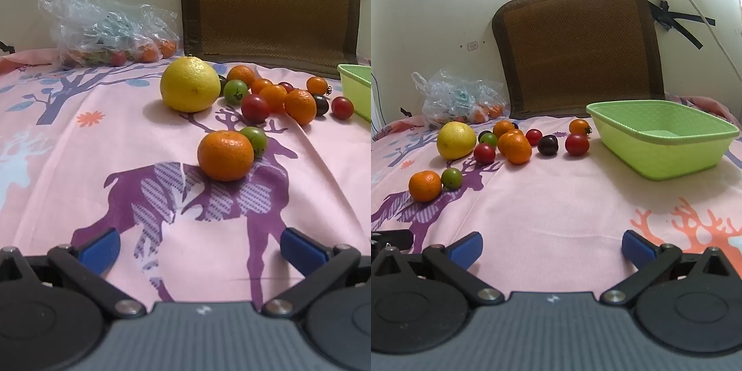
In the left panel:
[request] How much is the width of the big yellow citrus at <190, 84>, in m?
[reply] 0.060 m
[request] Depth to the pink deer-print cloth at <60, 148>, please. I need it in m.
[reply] 0.207 m
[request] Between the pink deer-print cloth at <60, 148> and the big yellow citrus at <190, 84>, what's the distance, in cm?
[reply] 13.6 cm
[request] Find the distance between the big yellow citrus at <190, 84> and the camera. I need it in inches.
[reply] 9.3 in
